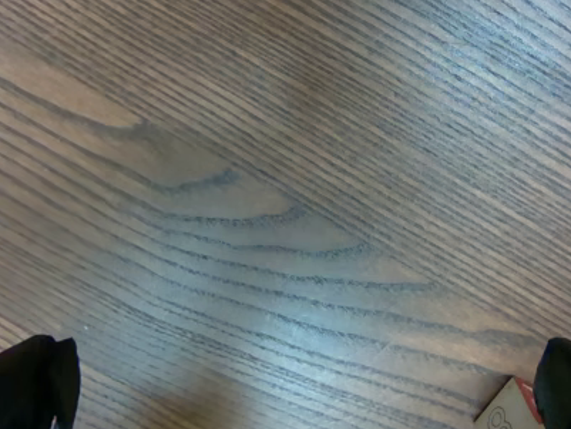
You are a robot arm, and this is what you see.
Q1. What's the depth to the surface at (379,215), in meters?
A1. ~0.18m.

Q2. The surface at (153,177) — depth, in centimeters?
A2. ~19cm.

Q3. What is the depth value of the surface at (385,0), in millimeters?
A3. ~159mm.

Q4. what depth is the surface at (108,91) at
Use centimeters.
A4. ~18cm.

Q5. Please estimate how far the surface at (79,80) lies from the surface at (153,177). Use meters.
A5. ~0.05m.

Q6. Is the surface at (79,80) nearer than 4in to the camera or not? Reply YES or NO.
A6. NO.

